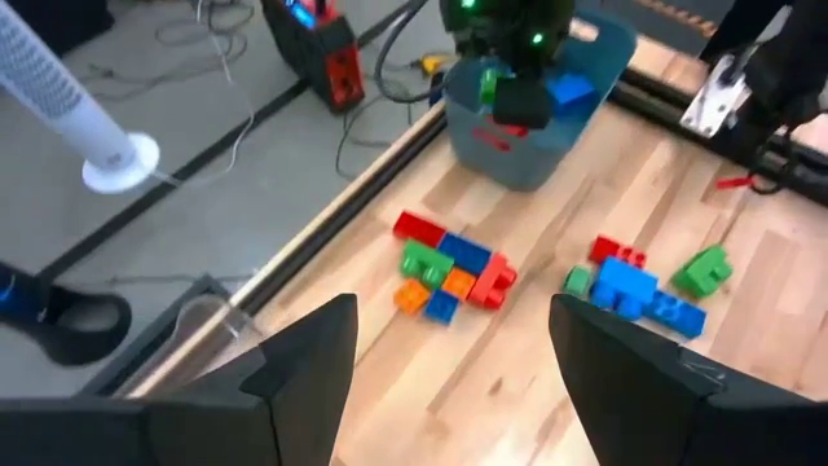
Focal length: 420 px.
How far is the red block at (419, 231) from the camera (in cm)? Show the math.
Actual size ≈ 6.1 cm
Opposite edges: (396, 222), (439, 240)
Size in pixels = √((439 − 396)² + (240 − 222)²) = 47 px
Depth = focal length × actual size ÷ size in pixels = 420 × 6.1 ÷ 47 = 54.5 cm
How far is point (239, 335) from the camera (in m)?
0.497
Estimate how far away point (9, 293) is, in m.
1.043
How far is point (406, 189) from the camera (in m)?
0.599
